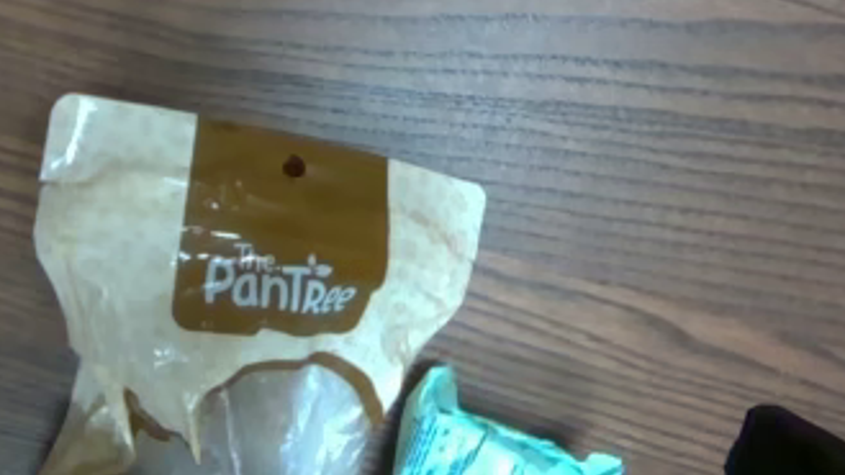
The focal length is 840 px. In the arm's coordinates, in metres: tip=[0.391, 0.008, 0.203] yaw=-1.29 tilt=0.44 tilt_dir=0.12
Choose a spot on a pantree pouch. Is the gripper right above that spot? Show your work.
Pantree pouch: at (258, 252)
Spot straight below the gripper: (283, 250)
Offset right in the picture ≈ -0.008 m
Offset up in the picture ≈ -0.001 m
Picture right, in the arm's axes = (cos(yaw), sin(yaw)) = (cos(-1.29), sin(-1.29)) = (0.277, -0.961)
Picture up, in the arm's axes = (-sin(yaw), cos(yaw)) = (0.961, 0.277)
Move = offset right × picture right + offset up × picture up = -0.008 × (0.277, -0.961) + (-0.001) × (0.961, 0.277) = (-0.003, 0.007) m
New position = tip + move = (0.391, 0.008) + (-0.003, 0.007) = (0.388, 0.015) m
Distance to move = √((-0.003)² + 0.007²) = 0.008 m
Lined up (within 0.02 m)? 0.008 < 0.02, so yes
